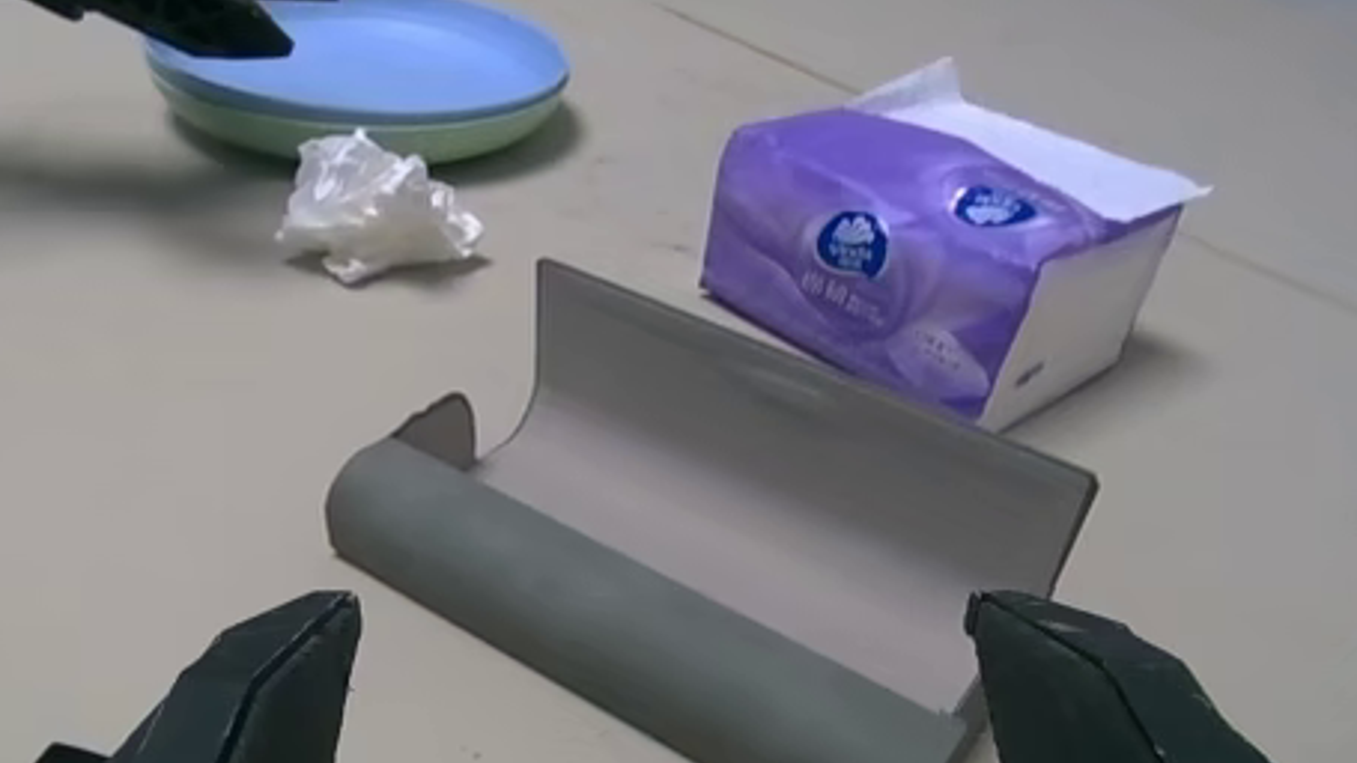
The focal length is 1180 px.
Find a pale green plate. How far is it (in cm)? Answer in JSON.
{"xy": [269, 135], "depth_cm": 47.3}
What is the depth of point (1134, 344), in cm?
43.0
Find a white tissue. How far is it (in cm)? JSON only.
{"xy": [368, 204], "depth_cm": 40.2}
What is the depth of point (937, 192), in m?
0.35
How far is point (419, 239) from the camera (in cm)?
41.4
